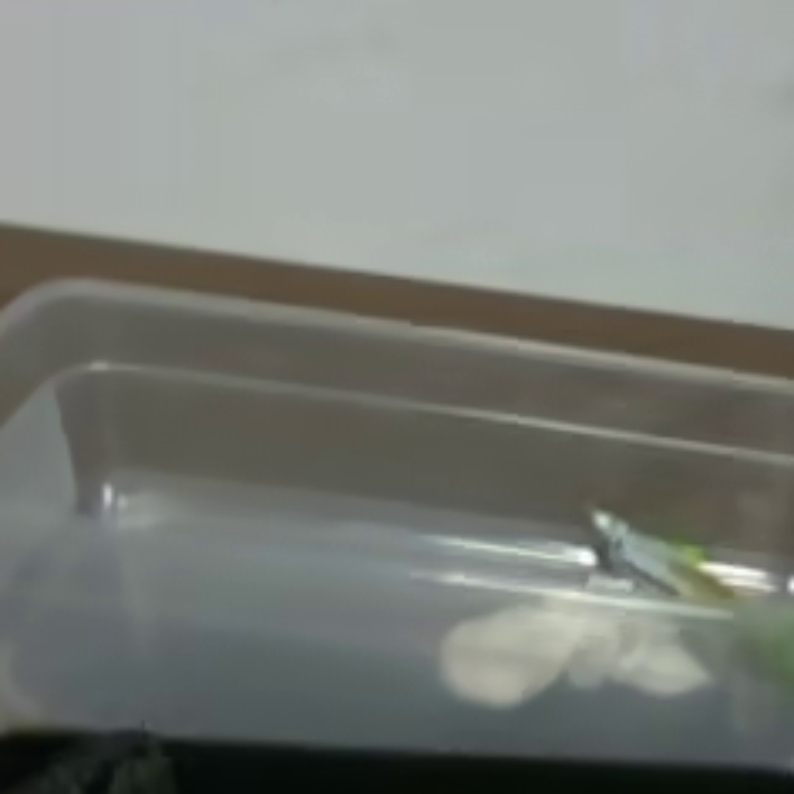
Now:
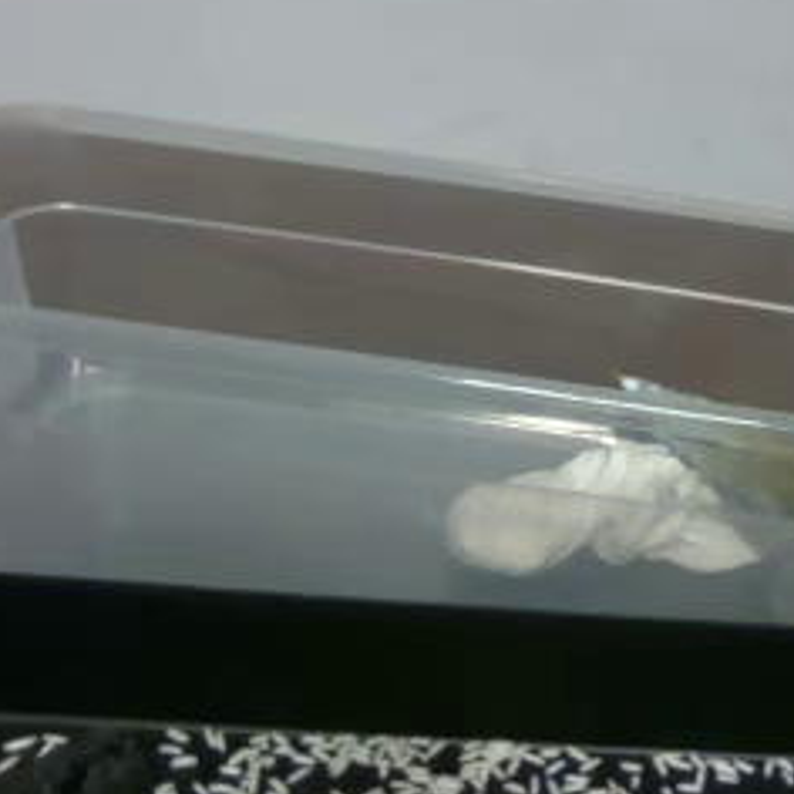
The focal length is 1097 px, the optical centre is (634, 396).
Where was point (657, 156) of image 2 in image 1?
[637, 260]
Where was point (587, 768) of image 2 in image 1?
out of view
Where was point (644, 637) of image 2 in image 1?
[607, 776]
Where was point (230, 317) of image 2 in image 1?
[247, 456]
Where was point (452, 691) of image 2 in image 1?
out of view
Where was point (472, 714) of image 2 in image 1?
out of view
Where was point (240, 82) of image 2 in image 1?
[250, 193]
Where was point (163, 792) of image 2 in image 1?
out of view
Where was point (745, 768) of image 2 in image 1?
out of view
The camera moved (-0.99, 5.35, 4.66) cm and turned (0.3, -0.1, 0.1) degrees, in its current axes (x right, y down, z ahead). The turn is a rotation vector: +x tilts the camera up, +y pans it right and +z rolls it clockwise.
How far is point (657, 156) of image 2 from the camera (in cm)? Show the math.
Same point in image 1: (637, 260)
Lens distortion: small
Without the rotation = (637, 260) rotated by (-0.3, 0.1, -0.1) degrees = (639, 266)
Shift in y = 266 - 156 = 110 px
Pixels from centre = 266 - 396 = -130 px
Depth = (focal length * move down - pixels from centre * move ahead) / shift = (1097 * 5.35 - (-130) * 4.66) / 110 = (5868.95 - (-605.8)) / 110 = 6474.75 / 110 = 58.9 cm
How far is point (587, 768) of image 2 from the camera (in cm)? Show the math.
Same point in image 1: out of view, so can't triangulate
Depth by eye ≈ 28.2 cm
